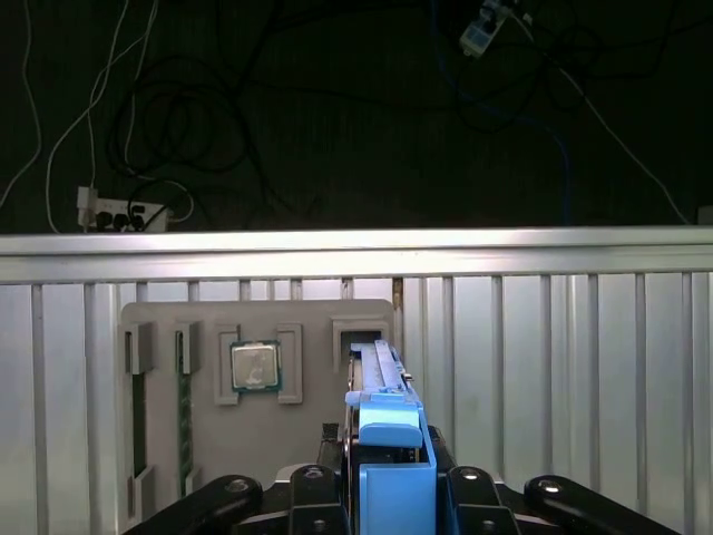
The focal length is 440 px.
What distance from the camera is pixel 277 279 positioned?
0.346 metres

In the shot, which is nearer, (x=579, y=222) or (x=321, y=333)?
(x=321, y=333)

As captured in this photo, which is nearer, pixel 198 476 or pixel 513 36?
pixel 198 476

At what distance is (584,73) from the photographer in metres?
1.209

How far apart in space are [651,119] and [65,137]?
63.35 inches

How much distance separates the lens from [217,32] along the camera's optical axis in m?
1.168

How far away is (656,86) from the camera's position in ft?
4.005

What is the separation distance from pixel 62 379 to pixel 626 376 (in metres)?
0.450

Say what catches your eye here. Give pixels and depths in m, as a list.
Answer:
- counter [557,369]: 0.356 m
- grey tray [257,440]: 0.338 m
- power strip [124,213]: 1.145 m
- processor chip [254,366]: 0.325 m

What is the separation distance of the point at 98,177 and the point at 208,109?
0.345 metres

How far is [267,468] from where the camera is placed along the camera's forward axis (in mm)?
339

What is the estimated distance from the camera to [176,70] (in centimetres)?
116.9

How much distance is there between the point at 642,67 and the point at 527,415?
1.286 m

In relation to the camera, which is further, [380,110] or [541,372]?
[380,110]

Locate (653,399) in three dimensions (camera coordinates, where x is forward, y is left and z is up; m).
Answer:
(0.359, -0.245, -0.104)

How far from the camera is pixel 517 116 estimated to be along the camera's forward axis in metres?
1.205

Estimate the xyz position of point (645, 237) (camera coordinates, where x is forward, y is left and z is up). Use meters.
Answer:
(0.356, -0.236, 0.029)

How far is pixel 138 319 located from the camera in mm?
330
